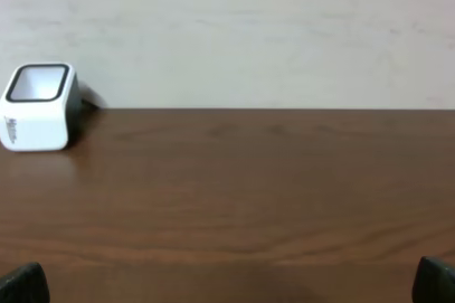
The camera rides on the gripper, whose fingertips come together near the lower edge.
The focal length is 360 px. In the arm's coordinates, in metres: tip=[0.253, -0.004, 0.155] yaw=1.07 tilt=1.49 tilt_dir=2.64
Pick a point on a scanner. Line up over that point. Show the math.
Scanner: at (39, 107)
Going straight down, the gripper lands: below the picture
Gap right in the picture ≈ -0.238 m
Gap up in the picture ≈ 0.362 m
Picture right, in the arm's axes = (cos(yaw), sin(yaw)) = (cos(1.07), sin(1.07)) = (0.480, 0.877)
Picture up, in the arm's axes = (-sin(yaw), cos(yaw)) = (-0.877, 0.480)
Move = gap right · picture right + gap up · picture up = -0.238 · (0.480, 0.877) + 0.362 · (-0.877, 0.480) = (-0.432, -0.035) m
Target = tip + move = (0.253, -0.004) + (-0.432, -0.035) = (-0.179, -0.039) m
Distance to move = √((-0.432)² + (-0.035)²) = 0.433 m
Lined up before the move (within 0.02 m)? 0.433 ≥ 0.02, so no
